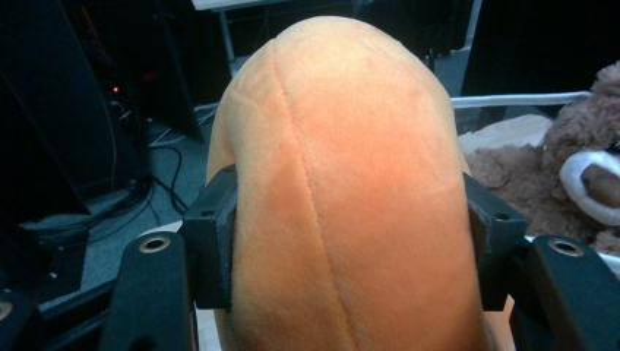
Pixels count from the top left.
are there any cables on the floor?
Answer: yes, there are some dark cables on the floor on the left.
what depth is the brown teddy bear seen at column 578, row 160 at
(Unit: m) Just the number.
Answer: 0.246
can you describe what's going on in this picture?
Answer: a black gripper has its two jaws on either side of a soft orange plush thing with a seam down it. a fuzzy brown stuffed animal is off to the right. behind them is a dim room with dark equipment and cables on the floor.
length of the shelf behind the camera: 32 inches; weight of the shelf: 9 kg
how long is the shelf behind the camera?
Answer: 32 inches
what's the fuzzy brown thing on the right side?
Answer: it looks like a stuffed animal, probably a teddy bear.
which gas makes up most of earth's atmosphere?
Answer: nitrogen
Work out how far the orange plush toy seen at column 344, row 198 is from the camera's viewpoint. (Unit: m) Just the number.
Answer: 0.070
